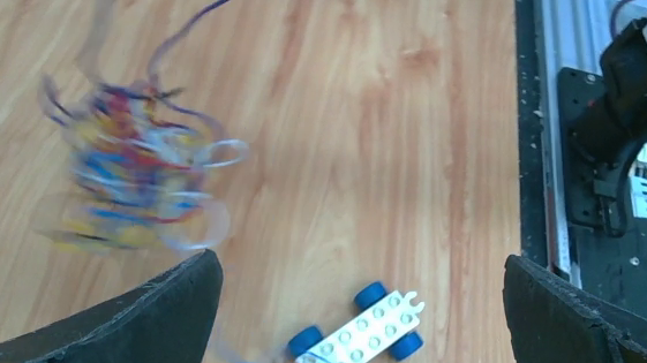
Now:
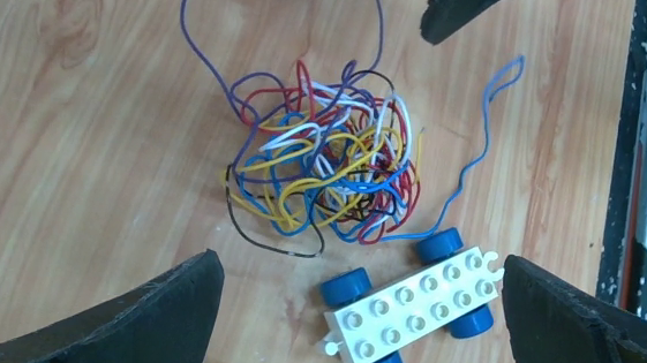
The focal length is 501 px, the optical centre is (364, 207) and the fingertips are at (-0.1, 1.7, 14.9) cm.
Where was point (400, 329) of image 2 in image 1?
[346, 361]
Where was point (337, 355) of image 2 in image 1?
out of view
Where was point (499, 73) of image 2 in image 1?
[410, 164]
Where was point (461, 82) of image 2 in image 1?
[380, 179]
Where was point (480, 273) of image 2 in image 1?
[401, 309]
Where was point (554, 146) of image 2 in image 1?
[464, 208]
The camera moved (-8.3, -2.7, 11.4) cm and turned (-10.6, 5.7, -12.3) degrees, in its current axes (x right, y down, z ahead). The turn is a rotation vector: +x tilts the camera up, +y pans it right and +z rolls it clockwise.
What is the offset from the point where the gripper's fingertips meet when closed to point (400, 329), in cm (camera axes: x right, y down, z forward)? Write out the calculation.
Match in image 1: (346, 361)
Lens distortion: small
Without the rotation = (346, 361) rotated by (10.6, -5.7, 12.3) degrees = (276, 253)
Parallax in x = 276 − 400 = -124 px
Pixels from centre = 276 − 364 = -88 px
Depth = (focal length × move right − pixels from centre × move ahead) ÷ parallax = (501 × (-8.3) − (-88) × 11.4) ÷ (-124) = (-4158.3 − (-1003.2)) ÷ (-124) = -3155.1 ÷ (-124) = 25.4 cm
Right of the camera = (x − centre x) × depth ÷ focal length = (400 − 364) × 25.4 ÷ 501 = 1.8 cm
Down from the camera = (y − centre y) × depth ÷ focal length = (329 − 207) × 25.4 ÷ 501 = 6.2 cm
From the fingertips = (right, down, depth) − fingertips = (1.8, 6.2, 25.4) − (-0.1, 1.7, 14.9) = (1.9, 4.5, 10.5) cm
Between the fingers? no
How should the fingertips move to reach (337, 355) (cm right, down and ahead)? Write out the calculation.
Match in image 1: out of view, so can't triangulate
Depth by eye ≈ 27.6 cm
Right of the camera = (x − centre x) × depth ÷ focal length = (337 − 364) × 27.6 ÷ 501 = -1.5 cm
Down from the camera = (y − centre y) × depth ÷ focal length = (355 − 207) × 27.6 ÷ 501 = 8.2 cm
From the fingertips = (right, down, depth) − fingertips = (-1.5, 8.2, 27.6) − (-0.1, 1.7, 14.9) = (-1.4, 6.5, 12.7) cm
Between the fingers? no
